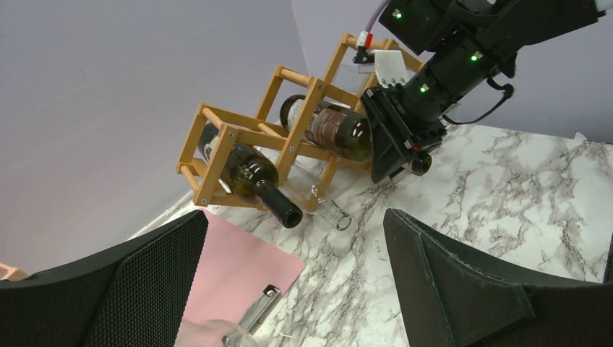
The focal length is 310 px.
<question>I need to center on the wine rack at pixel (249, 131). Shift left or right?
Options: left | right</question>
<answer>left</answer>
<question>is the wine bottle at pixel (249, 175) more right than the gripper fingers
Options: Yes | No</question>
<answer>No</answer>
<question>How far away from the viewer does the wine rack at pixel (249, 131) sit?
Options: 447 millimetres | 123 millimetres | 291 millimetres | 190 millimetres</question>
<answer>447 millimetres</answer>
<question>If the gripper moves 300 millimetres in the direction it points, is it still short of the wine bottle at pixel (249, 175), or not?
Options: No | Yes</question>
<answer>No</answer>
